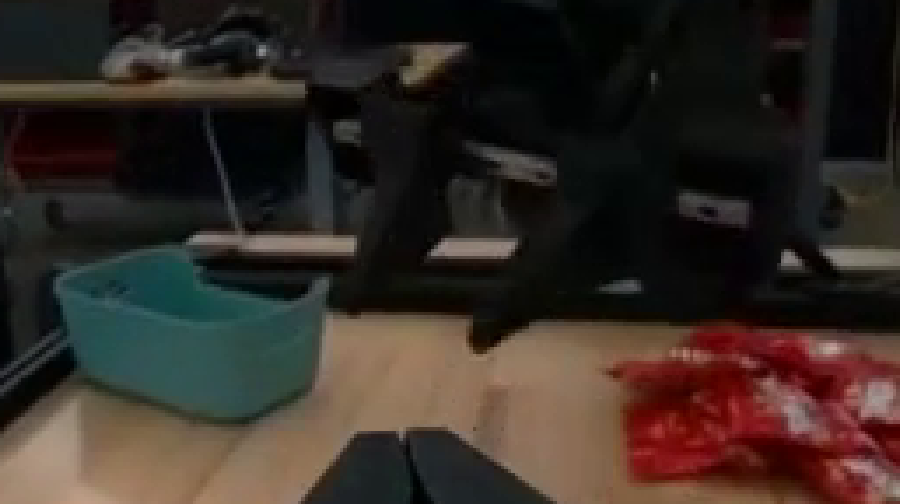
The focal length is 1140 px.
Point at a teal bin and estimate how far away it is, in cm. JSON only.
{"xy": [187, 344], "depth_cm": 60.8}
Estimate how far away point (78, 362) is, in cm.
68.4
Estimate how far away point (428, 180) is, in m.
0.43
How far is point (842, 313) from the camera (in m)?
0.68
